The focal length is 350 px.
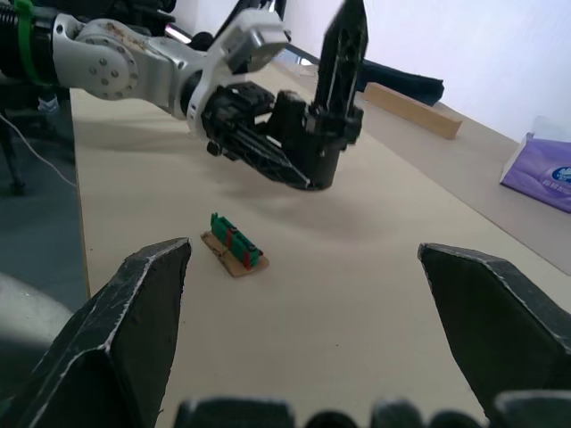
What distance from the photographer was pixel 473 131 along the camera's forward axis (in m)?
0.714

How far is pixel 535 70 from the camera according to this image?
2.762ft

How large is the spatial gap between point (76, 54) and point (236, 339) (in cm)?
27.0

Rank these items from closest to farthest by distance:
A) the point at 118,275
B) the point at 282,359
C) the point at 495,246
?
the point at 118,275
the point at 282,359
the point at 495,246

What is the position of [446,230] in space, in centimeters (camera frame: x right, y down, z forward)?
(15.7, 1.3, 34.8)

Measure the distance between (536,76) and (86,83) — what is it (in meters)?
0.972

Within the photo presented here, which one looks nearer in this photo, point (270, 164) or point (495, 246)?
point (270, 164)

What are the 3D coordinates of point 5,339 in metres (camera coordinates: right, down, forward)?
(-0.269, 0.115, 0.330)

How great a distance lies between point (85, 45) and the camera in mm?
286

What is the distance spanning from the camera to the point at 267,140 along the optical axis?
280 mm

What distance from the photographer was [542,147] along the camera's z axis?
0.466 m

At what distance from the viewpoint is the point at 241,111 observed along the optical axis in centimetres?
28.3

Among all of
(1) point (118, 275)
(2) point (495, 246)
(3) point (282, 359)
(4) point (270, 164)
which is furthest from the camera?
(2) point (495, 246)

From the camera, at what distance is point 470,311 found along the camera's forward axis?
0.080 meters

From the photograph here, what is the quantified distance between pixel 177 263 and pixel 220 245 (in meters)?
0.160

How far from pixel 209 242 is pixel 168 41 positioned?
20.5 cm

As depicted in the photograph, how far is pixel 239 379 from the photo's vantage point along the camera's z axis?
0.173 meters

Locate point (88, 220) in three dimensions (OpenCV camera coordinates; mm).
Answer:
(-140, 2, 244)

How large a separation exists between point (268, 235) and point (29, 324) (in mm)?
275

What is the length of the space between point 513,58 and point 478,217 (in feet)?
2.387

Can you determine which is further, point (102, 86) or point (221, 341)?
point (102, 86)

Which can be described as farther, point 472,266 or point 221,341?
point 221,341

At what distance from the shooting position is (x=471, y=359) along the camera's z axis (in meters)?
0.081
